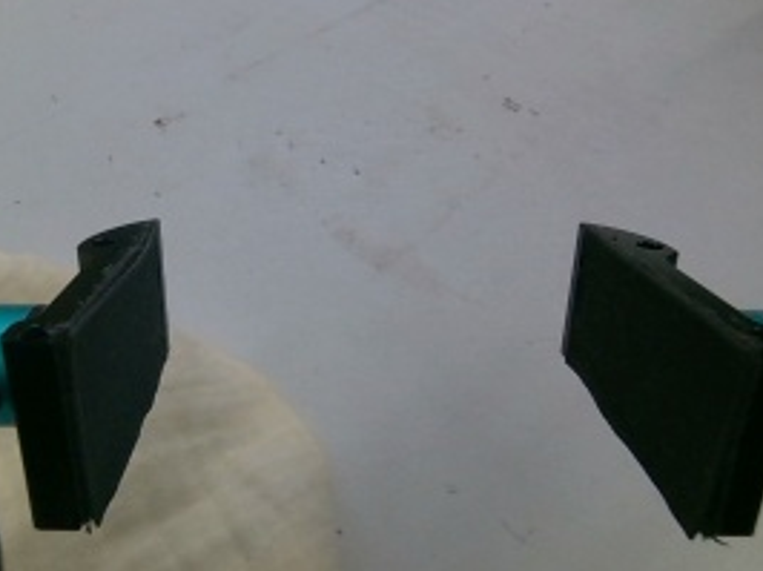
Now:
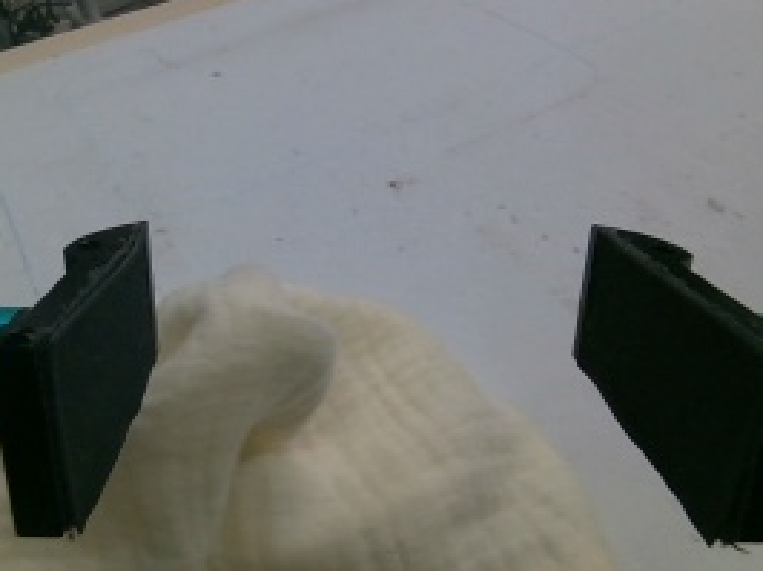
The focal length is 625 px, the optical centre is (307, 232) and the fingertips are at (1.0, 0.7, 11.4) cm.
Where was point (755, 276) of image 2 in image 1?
[547, 178]
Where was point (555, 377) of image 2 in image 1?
[320, 324]
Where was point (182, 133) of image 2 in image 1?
out of view
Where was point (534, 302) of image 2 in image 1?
[303, 237]
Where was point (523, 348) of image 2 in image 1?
[284, 293]
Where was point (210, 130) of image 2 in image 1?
out of view
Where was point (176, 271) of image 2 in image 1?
out of view
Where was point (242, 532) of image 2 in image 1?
out of view
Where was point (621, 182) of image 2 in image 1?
[413, 90]
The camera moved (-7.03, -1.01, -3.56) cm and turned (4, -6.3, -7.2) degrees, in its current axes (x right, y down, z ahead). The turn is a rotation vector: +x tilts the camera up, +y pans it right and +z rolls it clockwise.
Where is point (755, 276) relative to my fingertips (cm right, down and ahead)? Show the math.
Same point in image 1: (547, 178)
Lens distortion: small
Without the rotation = (547, 178) rotated by (-4, 6.3, 7.2) degrees = (631, 256)
Disparity in x = 631 - 755 = -124 px
Pixels from centre = 631 - 307 = 324 px
Depth = (focal length · move right - pixels from centre · move ahead) / disparity = (625 · (-7.03) - 324 · (-3.56)) / (-124) = (-4393.75 - (-1153.44)) / (-124) = -3240.31 / (-124) = 26.1 cm
Right of the camera ≈ 18.9 cm
Down from the camera ≈ 1.9 cm
From the fingertips = (right, down, depth) - fingertips = (18.9, 1.9, 26.1) - (1.0, 0.7, 11.4) = (17.9, 1.2, 14.7) cm
Would the fingertips close on that exact spot? no
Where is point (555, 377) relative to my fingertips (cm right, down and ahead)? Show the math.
Same point in image 1: (320, 324)
Lens distortion: small
Without the rotation = (320, 324) rotated by (-4, 6.3, 7.2) degrees = (375, 375)
Disparity in x = 375 - 555 = -180 px
Pixels from centre = 375 - 307 = 68 px
Depth = (focal length · move right - pixels from centre · move ahead) / disparity = (625 · (-7.03) - 68 · (-3.56)) / (-180) = (-4393.75 - (-242.08)) / (-180) = -4151.67 / (-180) = 23.1 cm
Right of the camera = (x - centre x) · depth / focal length = (555 - 307) · 23.1 / 625 = 9.2 cm
Down from the camera = (y - centre y) · depth / focal length = (377 - 232) · 23.1 / 625 = 5.4 cm
From the fingertips = (right, down, depth) - fingertips = (9.2, 5.4, 23.1) - (1.0, 0.7, 11.4) = (8.2, 4.7, 11.7) cm
Would the fingertips close on that exact spot? no
